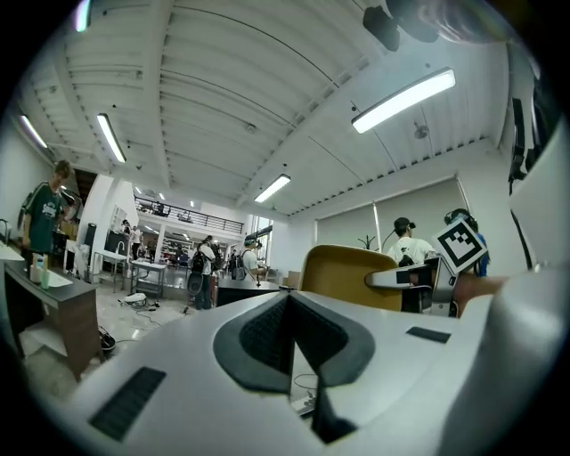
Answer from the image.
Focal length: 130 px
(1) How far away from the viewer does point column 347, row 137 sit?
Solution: The camera is 158.9 centimetres from point column 347, row 137.
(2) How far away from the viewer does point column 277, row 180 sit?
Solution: The camera is 216.6 centimetres from point column 277, row 180.
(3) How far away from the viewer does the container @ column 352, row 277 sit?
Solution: The camera is 22.7 centimetres from the container @ column 352, row 277.
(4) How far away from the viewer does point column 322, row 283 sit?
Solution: The camera is 22.3 centimetres from point column 322, row 283.
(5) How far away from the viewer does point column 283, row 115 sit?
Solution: The camera is 137.7 centimetres from point column 283, row 115.
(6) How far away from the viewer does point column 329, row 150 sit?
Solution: The camera is 186.4 centimetres from point column 329, row 150.
